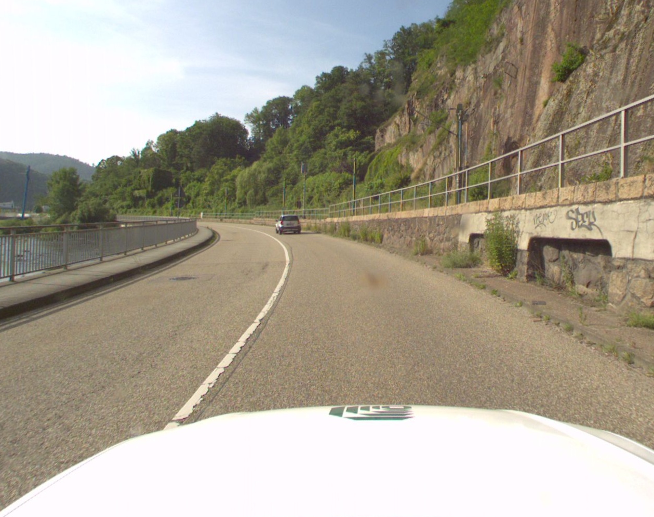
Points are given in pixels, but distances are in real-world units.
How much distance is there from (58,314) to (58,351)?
121 inches

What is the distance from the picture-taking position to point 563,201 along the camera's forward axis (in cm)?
847

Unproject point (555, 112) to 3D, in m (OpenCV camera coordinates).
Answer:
(13.07, -8.19, 27.21)

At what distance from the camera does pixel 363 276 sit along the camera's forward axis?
12846mm

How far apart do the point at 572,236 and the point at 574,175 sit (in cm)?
1583

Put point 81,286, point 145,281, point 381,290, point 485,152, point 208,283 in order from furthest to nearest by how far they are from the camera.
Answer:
point 485,152 → point 145,281 → point 208,283 → point 81,286 → point 381,290

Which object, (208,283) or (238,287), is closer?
(238,287)

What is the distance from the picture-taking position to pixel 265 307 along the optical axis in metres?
9.05

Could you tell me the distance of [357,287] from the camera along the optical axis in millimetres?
10935

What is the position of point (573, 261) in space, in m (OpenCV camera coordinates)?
(4.48, 0.05, 8.84)

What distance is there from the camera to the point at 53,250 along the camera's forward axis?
13.5 meters

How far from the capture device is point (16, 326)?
328 inches

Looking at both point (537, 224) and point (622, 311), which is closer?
point (622, 311)

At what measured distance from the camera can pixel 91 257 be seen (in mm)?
15966

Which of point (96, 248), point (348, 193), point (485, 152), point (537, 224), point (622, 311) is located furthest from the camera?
point (348, 193)

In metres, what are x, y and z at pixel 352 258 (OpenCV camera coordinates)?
(1.00, -0.04, 18.32)

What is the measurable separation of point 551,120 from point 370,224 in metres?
12.1

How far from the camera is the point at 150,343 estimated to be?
683 cm

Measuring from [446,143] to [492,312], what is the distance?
39703 millimetres

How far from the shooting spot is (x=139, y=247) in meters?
20.6

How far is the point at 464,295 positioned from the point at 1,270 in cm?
974

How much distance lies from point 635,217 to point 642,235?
32 centimetres

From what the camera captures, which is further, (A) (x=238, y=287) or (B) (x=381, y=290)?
(A) (x=238, y=287)
